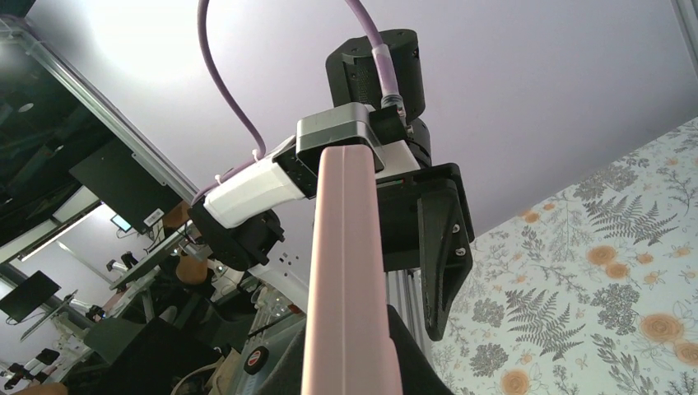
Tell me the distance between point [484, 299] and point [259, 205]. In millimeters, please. 462mm
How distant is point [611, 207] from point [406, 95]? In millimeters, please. 565mm
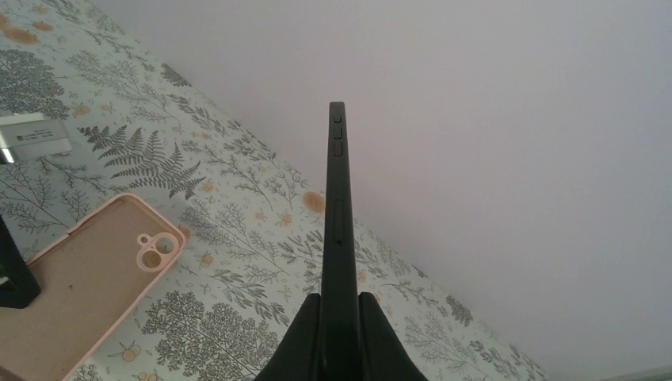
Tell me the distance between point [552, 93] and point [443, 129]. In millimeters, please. 124mm
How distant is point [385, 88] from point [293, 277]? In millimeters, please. 273mm
